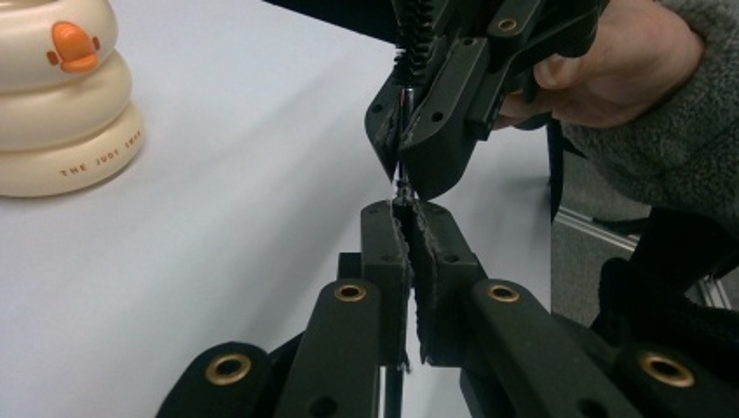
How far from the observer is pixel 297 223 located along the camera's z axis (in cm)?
24.2

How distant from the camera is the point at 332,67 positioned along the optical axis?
0.400m

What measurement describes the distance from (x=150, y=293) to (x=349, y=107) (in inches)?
9.11

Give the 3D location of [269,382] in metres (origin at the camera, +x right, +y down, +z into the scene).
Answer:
(-0.015, 0.025, 0.055)

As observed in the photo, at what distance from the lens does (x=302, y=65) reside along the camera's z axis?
39.0 cm

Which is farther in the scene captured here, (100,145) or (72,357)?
(100,145)

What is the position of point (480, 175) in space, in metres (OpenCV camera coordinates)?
(0.093, -0.029, 0.319)

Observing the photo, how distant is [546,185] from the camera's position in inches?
13.03

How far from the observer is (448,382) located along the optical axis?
0.627 feet

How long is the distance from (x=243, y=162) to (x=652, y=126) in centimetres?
26.0

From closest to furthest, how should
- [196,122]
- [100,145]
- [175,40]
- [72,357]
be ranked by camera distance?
[72,357]
[100,145]
[196,122]
[175,40]

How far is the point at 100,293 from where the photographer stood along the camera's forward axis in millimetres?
185

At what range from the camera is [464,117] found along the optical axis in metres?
0.097

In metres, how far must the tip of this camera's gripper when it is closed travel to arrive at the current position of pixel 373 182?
0.175

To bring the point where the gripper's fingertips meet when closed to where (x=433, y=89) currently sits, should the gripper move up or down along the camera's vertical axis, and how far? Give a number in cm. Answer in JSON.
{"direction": "up", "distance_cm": 3.9}

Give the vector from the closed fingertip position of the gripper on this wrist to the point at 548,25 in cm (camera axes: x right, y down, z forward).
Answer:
(5.1, -7.0, 1.4)

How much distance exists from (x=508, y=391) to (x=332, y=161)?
250 mm

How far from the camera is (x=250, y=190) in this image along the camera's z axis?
0.254 meters

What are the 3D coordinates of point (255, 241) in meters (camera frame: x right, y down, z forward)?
(-0.068, 0.019, 0.226)

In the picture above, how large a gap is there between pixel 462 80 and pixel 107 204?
0.725 feet

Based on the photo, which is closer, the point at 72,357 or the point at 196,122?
the point at 72,357

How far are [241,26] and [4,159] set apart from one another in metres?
0.296

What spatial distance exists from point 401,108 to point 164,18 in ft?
1.400

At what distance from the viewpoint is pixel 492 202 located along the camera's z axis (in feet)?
0.975

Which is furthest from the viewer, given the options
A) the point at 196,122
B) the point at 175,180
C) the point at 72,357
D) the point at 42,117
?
the point at 196,122

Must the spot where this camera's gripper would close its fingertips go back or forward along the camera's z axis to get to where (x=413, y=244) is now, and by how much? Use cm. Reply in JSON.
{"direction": "back", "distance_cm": 2.2}
